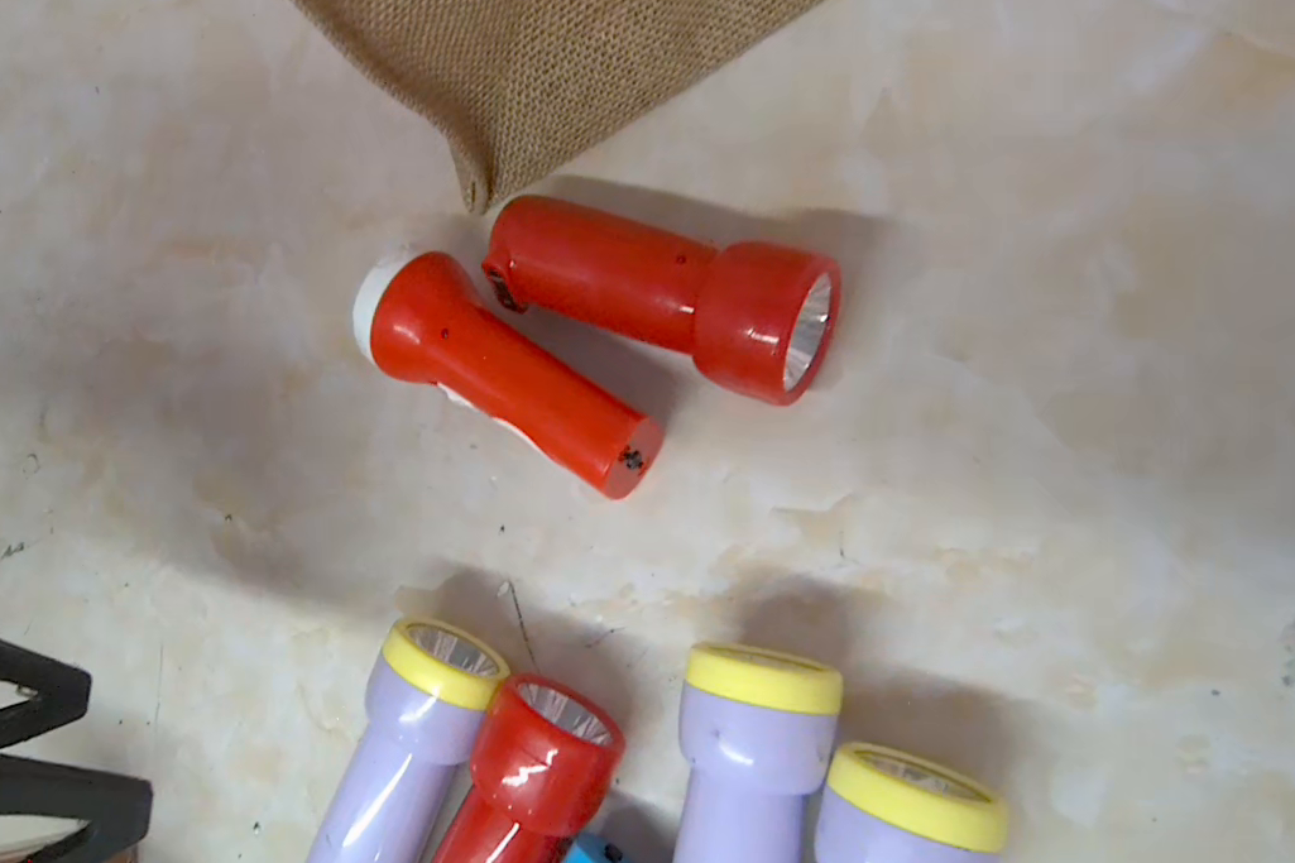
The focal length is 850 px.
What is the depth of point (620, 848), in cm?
29.4
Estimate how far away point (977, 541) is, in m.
0.262
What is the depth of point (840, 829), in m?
0.229
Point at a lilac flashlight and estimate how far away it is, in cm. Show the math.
Location: (441, 670)
Opposite edges: (339, 784), (431, 828)
Size in pixels = sqrt((431 - 339)^2 + (828 - 784)^2) = 102 px
Actual size: about 3.5 cm
Depth = focal length * actual size / size in pixels = 850 * 3.5 / 102 = 29.2 cm
